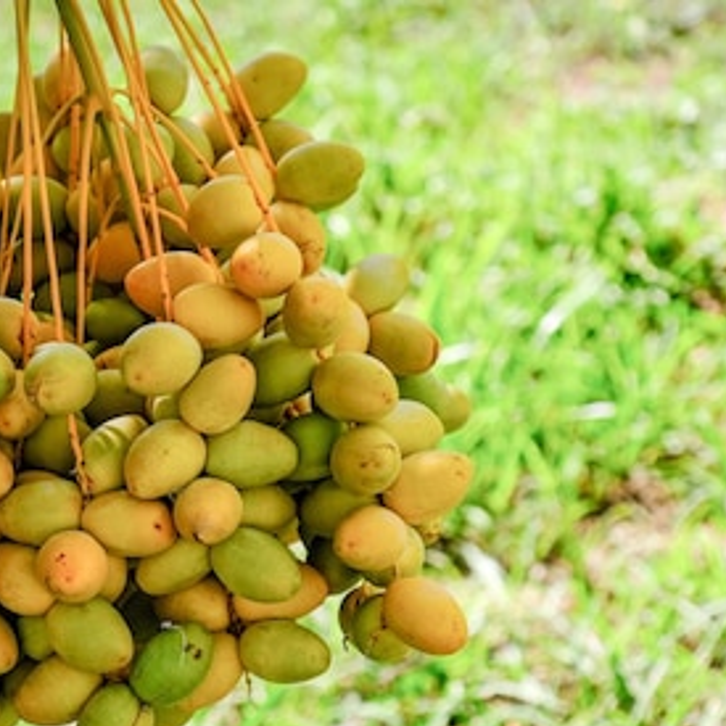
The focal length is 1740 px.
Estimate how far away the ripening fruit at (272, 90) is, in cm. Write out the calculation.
Opposite edges: (247, 104), (305, 62)
Physical span ≈ 4.4 cm
Span in the image = √((305 - 247)² + (104 - 62)²) = 72 px
Depth = focal length × physical span / span in the image = 1740 × 4.4 / 72 = 106.3 cm
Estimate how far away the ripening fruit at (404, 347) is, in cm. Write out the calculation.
Opposite edges: (370, 343), (440, 343)
Physical span ≈ 3.9 cm
Span in the image = 440 - 370 = 70 px
Depth = focal length × physical span / span in the image = 1740 × 3.9 / 70 = 96.9 cm
